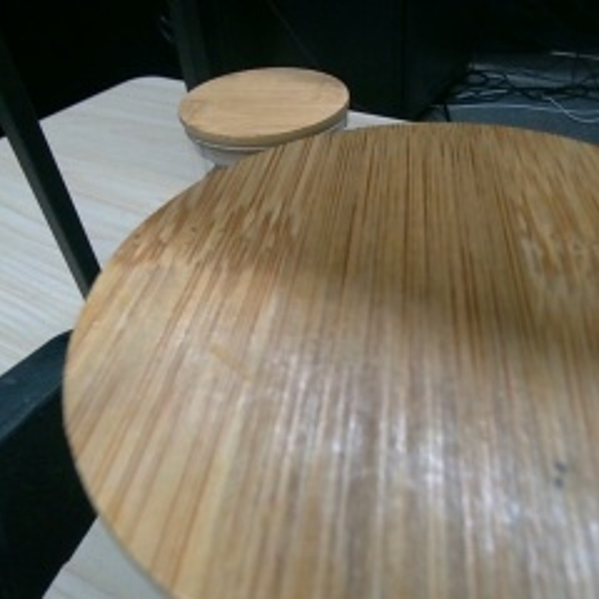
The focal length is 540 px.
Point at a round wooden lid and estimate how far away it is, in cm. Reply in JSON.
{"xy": [263, 106], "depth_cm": 20.8}
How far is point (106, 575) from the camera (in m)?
0.185
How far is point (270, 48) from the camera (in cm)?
163.3
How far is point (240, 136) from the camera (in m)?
0.191
